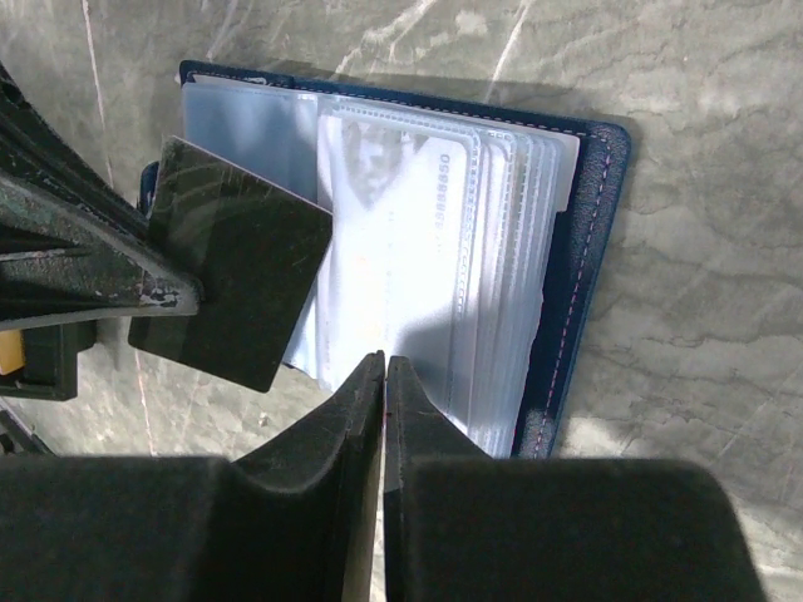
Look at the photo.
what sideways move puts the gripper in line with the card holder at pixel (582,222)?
Probably 46 mm right.

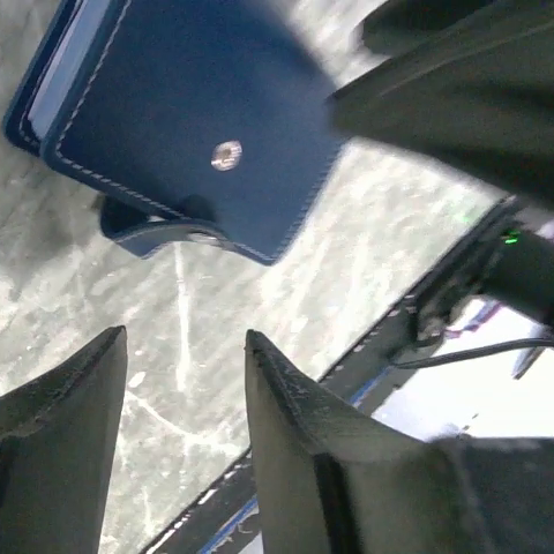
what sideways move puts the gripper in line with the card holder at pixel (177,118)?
Probably 2 mm left.

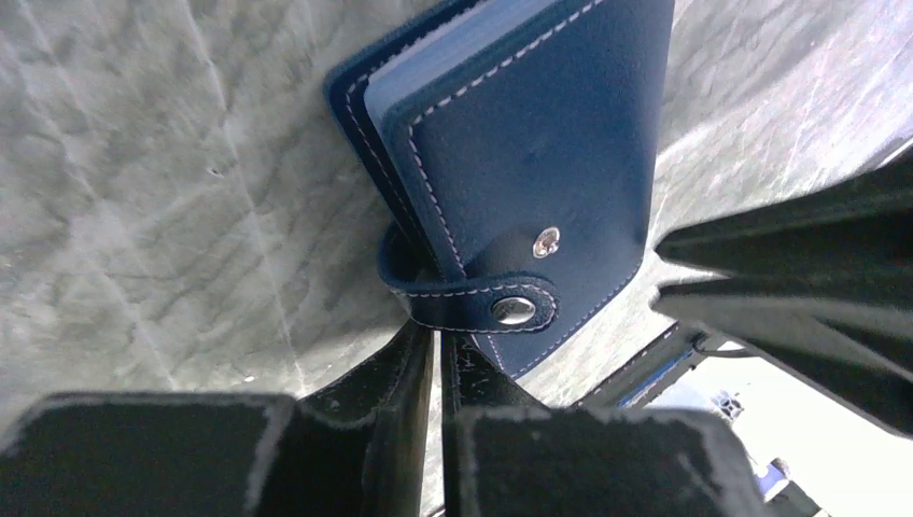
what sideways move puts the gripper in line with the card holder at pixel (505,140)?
Probably 15 mm right.

